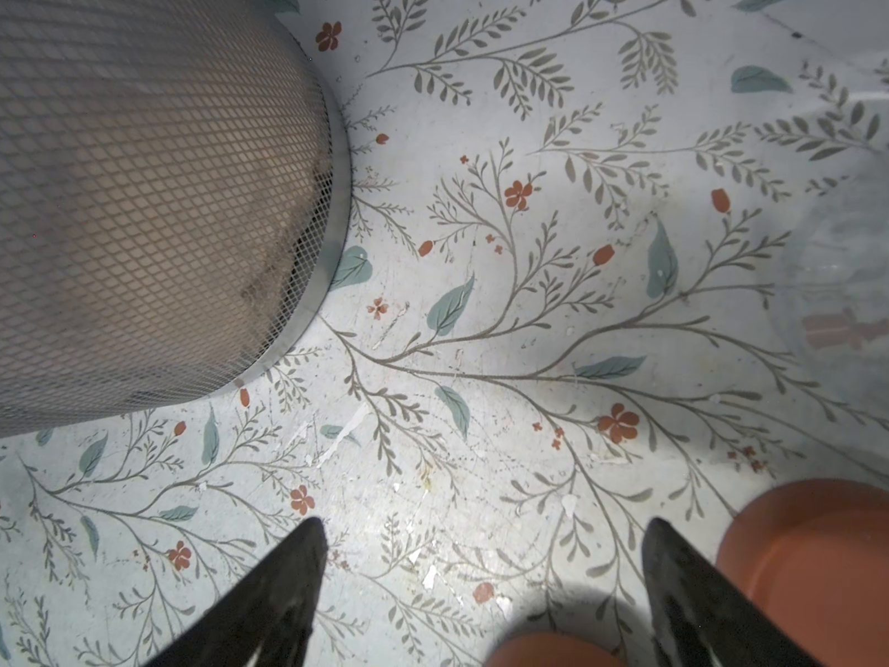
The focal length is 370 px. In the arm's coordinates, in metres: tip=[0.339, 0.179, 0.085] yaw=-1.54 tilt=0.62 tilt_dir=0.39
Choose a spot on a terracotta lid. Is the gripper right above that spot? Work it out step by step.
Terracotta lid: pixel (883, 591)
Going straight down, the gripper lands at: (529, 469)
Error right in the image ≈ 0.116 m
Error up in the image ≈ -0.024 m
Image right, in the arm's axes = (cos(yaw), sin(yaw)) = (cos(-1.54), sin(-1.54)) = (0.031, -1.000)
Image up, in the arm's axes = (-sin(yaw), cos(yaw)) = (1.000, 0.031)
Move = error right × image right + error up × image up = 0.116 × (0.031, -1.000) + (-0.024) × (1.000, 0.031) = (-0.020, -0.117) m
Target = tip + move = (0.339, 0.179) + (-0.020, -0.117) = (0.319, 0.062) m
Distance to move = √((-0.020)² + (-0.117)²) = 0.119 m
Lined up (within 0.02 m)? 0.119 ≥ 0.02, so no
